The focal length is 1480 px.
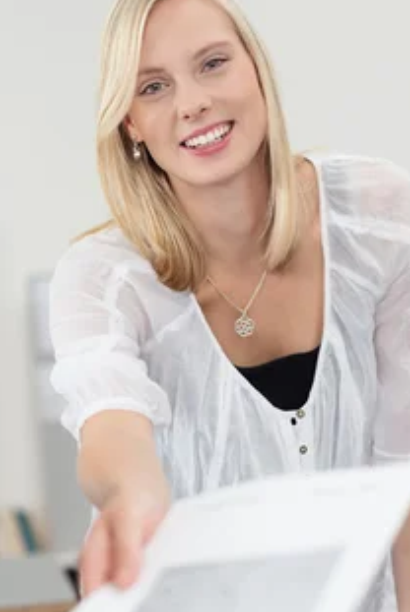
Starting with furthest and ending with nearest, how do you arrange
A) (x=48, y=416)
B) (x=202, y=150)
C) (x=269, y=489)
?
1. (x=48, y=416)
2. (x=202, y=150)
3. (x=269, y=489)

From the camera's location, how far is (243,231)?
1889 mm

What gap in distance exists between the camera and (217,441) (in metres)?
1.83

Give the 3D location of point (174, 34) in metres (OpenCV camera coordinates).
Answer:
(-0.04, -0.32, 1.73)

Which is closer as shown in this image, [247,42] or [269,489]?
[269,489]

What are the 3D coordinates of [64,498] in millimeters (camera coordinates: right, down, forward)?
(-451, 618, 4758)

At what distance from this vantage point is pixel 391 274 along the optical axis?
1846mm

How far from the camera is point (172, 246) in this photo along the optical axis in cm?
182

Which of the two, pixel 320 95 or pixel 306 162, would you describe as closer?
pixel 306 162

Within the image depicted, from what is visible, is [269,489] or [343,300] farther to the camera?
[343,300]

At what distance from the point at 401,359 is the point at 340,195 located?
0.73 feet

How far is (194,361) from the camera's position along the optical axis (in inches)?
71.6

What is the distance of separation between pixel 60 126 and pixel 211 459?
3262 mm

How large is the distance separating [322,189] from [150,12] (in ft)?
1.08

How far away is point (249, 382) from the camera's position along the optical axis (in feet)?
5.97

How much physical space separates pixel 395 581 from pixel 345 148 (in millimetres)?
3360

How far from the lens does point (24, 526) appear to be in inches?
184

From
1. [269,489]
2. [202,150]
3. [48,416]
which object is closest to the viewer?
[269,489]

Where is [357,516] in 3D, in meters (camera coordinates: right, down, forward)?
(0.09, 0.13, 0.89)

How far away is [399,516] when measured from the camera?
861 mm

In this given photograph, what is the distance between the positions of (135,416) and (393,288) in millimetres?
523

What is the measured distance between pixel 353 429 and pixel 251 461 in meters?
0.14

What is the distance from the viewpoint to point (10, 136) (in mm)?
4956
